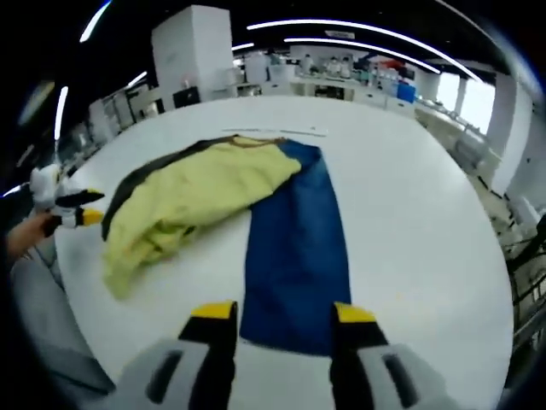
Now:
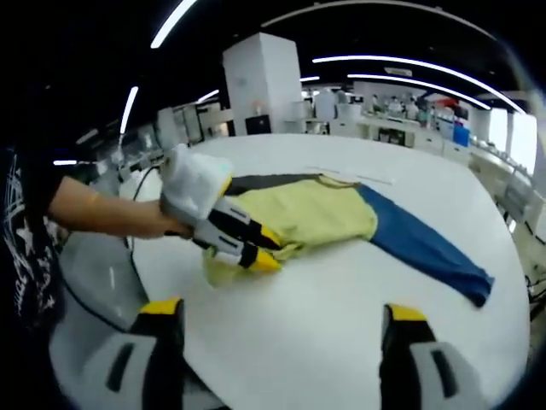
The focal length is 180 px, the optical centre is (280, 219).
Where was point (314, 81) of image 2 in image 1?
[248, 48]
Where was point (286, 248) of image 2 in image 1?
[184, 234]
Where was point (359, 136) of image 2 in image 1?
[292, 94]
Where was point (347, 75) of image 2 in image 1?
[284, 40]
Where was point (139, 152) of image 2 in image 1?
[74, 154]
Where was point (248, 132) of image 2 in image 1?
[176, 107]
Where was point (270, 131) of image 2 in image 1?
[198, 102]
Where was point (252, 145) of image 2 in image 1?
[175, 118]
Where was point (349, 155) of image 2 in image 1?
[275, 111]
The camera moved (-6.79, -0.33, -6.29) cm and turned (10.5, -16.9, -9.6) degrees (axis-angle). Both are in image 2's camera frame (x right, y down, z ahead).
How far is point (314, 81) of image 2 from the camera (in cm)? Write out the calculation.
Same point in image 1: (248, 48)
Lens distortion: too large to triangulate
Estimated depth ≈ 473.9 cm
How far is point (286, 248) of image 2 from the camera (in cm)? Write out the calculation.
Same point in image 1: (184, 234)
Lens distortion: too large to triangulate
Estimated depth ≈ 27.7 cm
